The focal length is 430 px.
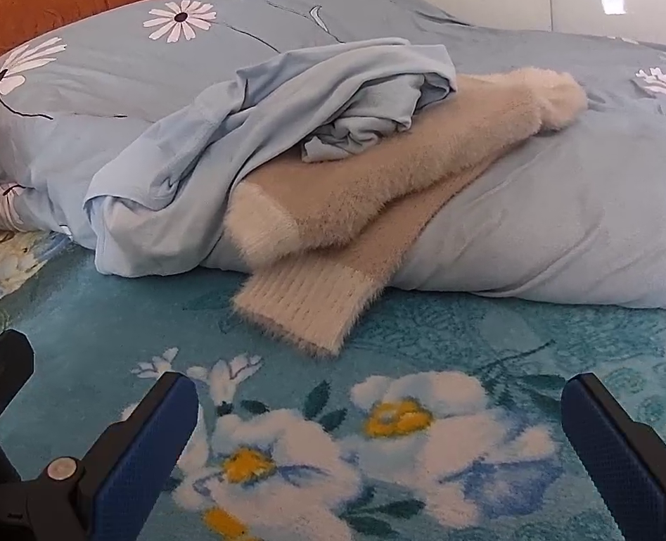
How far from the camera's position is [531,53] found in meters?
0.701

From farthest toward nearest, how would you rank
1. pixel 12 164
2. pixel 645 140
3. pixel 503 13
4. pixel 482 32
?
pixel 503 13, pixel 482 32, pixel 12 164, pixel 645 140

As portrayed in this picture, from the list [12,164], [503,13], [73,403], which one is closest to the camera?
[73,403]

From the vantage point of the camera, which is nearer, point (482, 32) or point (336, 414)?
point (336, 414)

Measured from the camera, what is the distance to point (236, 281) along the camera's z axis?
310 mm

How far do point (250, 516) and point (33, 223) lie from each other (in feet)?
1.704

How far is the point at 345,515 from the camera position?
0.503 ft

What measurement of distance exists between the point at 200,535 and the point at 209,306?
6.49 inches

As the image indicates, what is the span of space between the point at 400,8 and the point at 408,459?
1193mm

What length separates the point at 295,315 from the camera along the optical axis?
240 millimetres

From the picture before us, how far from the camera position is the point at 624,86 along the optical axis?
461mm

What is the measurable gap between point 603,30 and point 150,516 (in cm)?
155.8

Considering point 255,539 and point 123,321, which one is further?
point 123,321

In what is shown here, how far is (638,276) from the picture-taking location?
18.5 cm

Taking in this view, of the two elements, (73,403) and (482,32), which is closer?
(73,403)

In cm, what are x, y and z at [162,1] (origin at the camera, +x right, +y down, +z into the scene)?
(-36.6, -54.0, 70.8)

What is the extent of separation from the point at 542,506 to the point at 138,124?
0.473 metres

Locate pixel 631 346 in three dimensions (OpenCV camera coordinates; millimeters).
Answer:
(148, 40, 177)

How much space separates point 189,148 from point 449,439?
0.275 metres

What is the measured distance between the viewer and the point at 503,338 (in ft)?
0.685

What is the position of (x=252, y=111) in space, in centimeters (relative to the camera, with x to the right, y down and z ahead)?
(-6.2, -11.8, 30.5)

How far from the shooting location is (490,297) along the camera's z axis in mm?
235

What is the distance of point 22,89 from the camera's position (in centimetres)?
48.7
